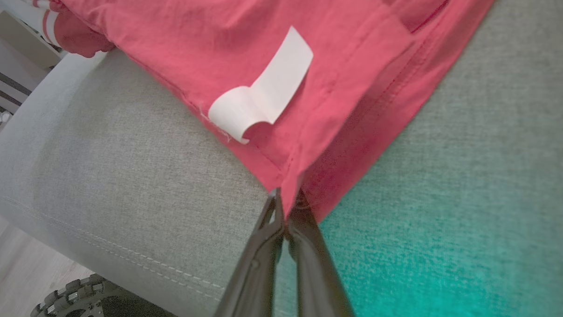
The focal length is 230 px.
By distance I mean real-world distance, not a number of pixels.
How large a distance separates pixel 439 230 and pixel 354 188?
0.03 m

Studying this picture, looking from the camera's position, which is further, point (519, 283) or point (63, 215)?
point (63, 215)

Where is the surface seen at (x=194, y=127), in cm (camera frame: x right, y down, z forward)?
(-5.5, -1.9, 14.6)

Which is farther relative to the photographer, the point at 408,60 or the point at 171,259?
the point at 171,259

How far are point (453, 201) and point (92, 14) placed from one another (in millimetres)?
253

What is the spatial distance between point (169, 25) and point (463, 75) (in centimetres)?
16.5

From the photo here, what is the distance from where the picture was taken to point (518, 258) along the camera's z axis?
2.54 inches

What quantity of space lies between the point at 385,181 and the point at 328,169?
0.02m

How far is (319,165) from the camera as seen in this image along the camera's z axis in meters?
0.10

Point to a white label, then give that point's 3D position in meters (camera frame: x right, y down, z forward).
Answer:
(264,92), at (-0.008, -0.033, 0.118)

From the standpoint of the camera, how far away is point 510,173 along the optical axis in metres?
0.07

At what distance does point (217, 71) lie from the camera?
135mm

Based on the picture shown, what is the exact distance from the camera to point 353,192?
0.09 meters

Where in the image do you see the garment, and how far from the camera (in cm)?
(218, 36), 13.6 cm

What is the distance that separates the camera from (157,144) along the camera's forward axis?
15.5 cm

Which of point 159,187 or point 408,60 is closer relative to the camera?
point 408,60

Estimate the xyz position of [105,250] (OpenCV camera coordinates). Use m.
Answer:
(-0.119, 0.062, 0.149)

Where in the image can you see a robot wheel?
(78, 302)

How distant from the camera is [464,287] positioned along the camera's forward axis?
0.07 metres

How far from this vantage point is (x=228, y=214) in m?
0.11
